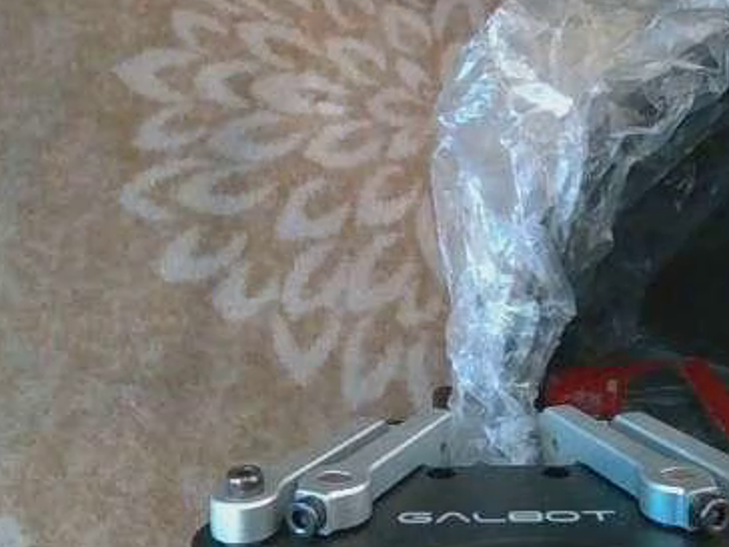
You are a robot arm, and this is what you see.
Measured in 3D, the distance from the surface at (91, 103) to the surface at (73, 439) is 22 centimetres.
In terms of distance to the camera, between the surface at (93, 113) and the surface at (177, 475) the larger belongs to the surface at (93, 113).
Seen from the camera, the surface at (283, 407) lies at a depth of 47 centimetres.
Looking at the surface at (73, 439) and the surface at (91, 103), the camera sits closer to the surface at (73, 439).
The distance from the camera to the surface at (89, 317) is 48 centimetres.
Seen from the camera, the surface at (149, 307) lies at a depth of 48 centimetres.
